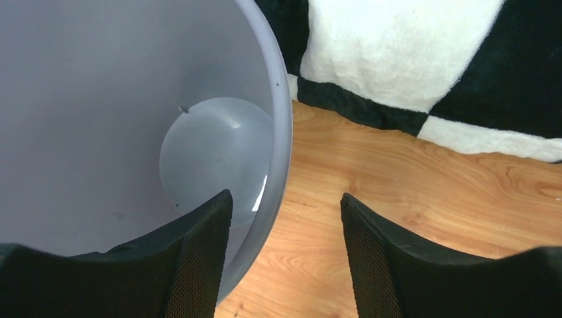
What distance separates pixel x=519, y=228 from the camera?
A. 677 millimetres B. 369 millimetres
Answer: B
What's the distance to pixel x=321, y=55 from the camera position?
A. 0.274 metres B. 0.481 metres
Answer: A
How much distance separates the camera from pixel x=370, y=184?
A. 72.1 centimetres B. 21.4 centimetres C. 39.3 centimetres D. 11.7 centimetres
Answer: C
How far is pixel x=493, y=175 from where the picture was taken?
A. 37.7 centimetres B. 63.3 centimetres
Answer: A
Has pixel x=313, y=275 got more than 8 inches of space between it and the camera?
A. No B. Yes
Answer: B
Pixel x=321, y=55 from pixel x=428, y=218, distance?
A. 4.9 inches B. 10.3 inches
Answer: B
